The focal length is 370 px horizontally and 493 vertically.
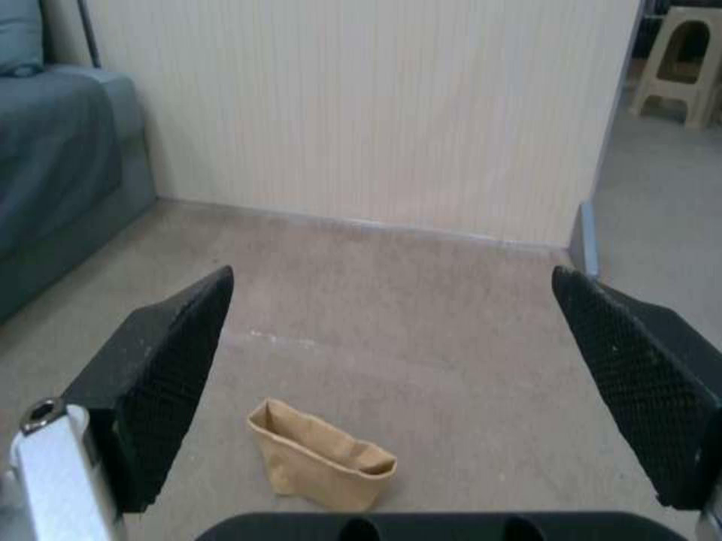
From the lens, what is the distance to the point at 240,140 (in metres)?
1.030

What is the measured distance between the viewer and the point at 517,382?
2.197 ft

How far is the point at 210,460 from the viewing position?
1.737ft

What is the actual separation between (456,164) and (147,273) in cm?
78.8

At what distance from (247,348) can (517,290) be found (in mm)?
619

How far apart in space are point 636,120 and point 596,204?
4.170 feet

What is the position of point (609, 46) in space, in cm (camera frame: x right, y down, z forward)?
(55.1, -37.5, 80.9)

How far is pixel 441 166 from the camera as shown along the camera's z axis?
0.969m

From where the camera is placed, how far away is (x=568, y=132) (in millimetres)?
889

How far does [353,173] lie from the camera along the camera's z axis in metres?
1.018

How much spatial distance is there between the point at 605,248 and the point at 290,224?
2.894 feet

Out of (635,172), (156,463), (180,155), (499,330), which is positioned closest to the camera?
(156,463)

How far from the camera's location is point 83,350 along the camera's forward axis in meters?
0.695

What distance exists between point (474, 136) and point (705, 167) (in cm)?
135.9

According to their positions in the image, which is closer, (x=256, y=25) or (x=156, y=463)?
(x=156, y=463)

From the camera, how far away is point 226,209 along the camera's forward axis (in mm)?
1111

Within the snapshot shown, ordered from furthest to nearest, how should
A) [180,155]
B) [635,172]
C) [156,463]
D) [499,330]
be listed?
[635,172]
[180,155]
[499,330]
[156,463]

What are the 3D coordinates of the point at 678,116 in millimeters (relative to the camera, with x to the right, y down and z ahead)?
(1906, -701, 2189)

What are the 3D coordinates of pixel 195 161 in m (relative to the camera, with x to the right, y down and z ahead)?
(-0.489, -0.243, 1.079)

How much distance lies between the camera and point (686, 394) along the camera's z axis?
7.3cm

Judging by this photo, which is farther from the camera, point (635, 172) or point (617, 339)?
point (635, 172)

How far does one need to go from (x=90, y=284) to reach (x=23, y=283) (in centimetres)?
11.2

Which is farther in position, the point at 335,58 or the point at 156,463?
the point at 335,58
